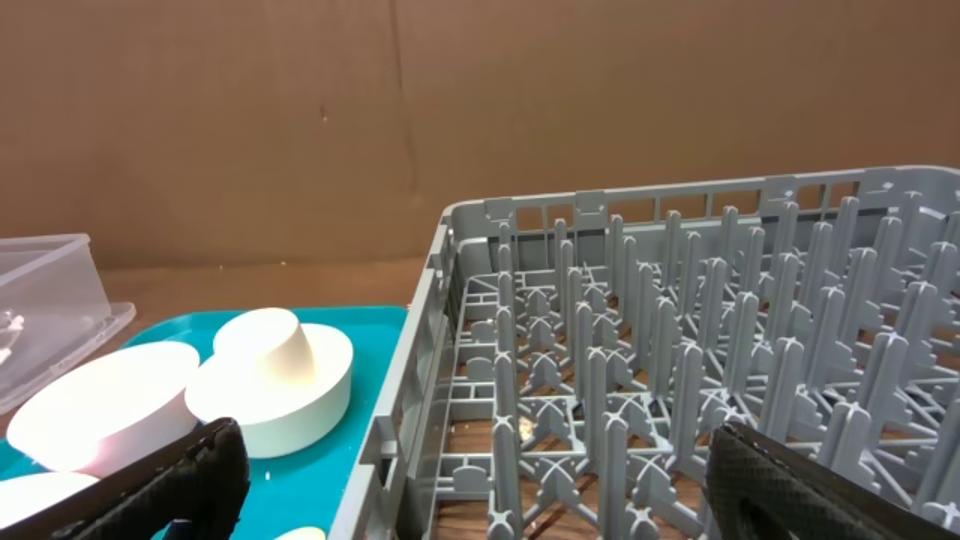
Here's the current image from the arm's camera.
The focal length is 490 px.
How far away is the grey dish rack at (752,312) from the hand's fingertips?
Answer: 29.7 cm
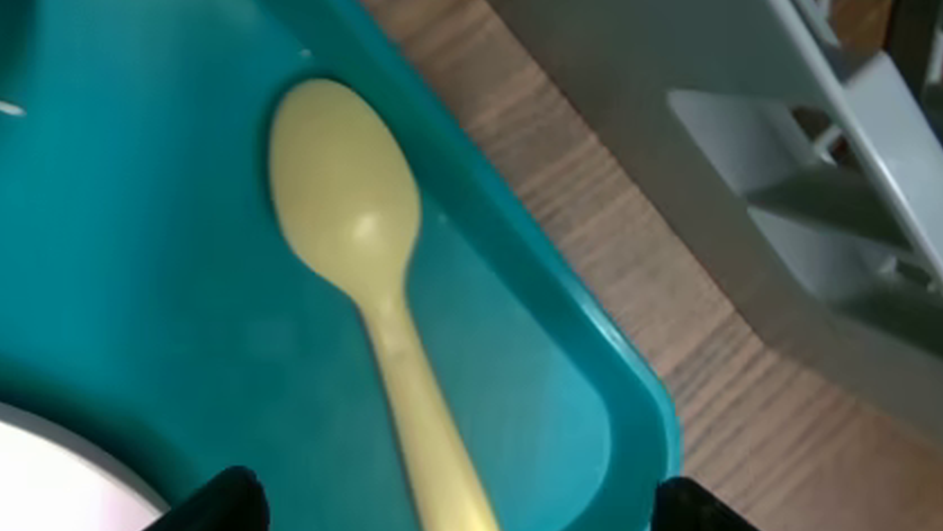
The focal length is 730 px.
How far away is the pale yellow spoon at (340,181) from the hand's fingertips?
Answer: 9.4 cm
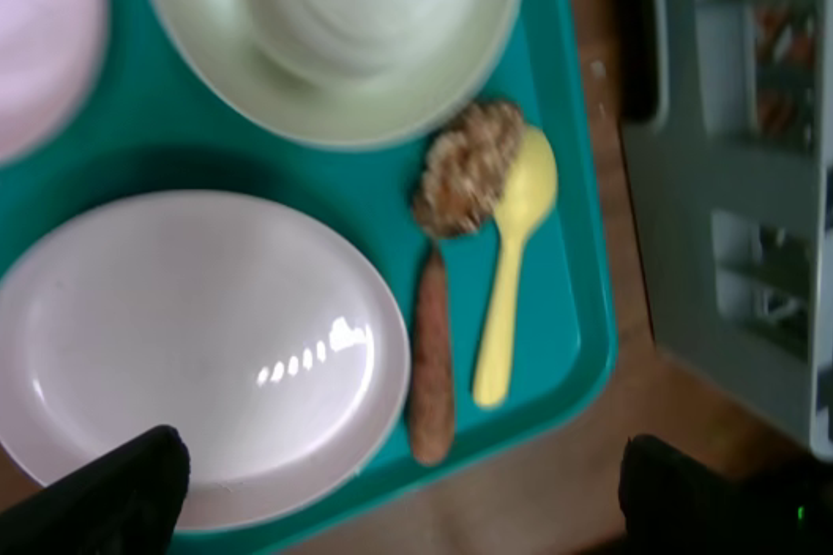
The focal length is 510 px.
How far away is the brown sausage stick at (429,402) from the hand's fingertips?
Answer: 17.8 cm
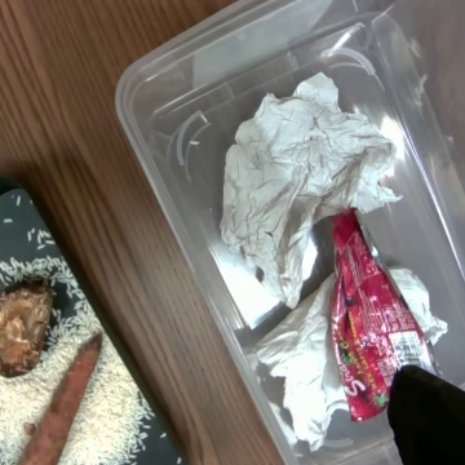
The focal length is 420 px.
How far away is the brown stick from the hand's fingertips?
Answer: 22.4 cm
